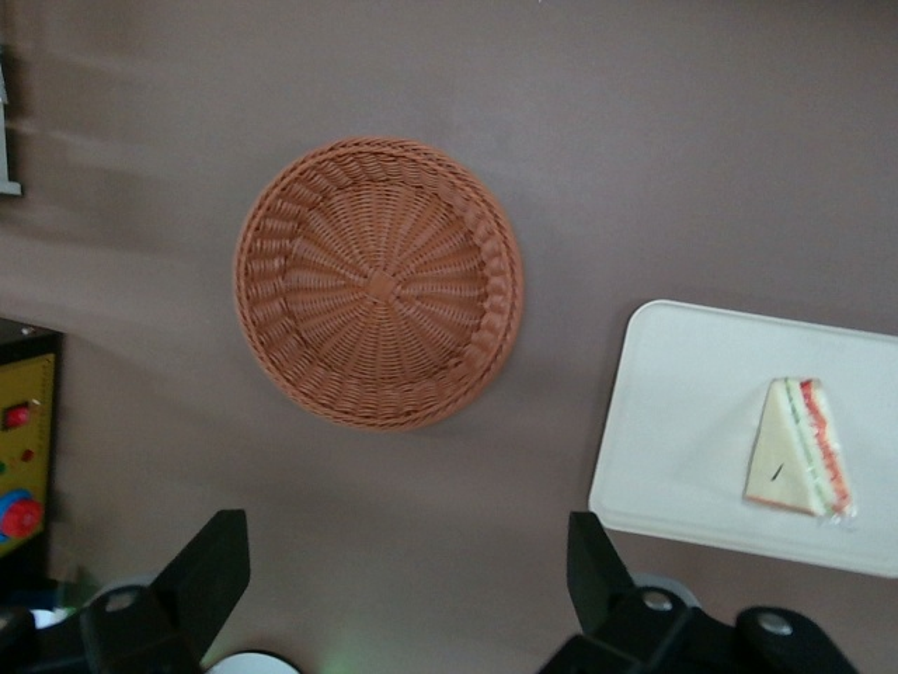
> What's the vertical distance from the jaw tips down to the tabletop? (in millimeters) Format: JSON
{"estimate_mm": 442}
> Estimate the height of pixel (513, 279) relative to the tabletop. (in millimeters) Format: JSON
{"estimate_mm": 60}
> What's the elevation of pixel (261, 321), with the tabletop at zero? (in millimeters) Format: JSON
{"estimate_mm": 39}
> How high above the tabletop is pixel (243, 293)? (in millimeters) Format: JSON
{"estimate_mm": 51}
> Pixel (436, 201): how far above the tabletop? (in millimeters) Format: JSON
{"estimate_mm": 16}
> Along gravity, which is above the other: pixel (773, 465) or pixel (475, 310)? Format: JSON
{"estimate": "pixel (773, 465)"}
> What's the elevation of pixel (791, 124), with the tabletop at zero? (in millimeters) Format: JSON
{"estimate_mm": 0}
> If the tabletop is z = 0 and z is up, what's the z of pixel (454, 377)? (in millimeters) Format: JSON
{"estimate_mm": 35}
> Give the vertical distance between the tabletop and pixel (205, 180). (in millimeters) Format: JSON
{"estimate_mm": 0}
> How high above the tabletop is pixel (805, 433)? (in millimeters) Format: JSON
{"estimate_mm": 51}
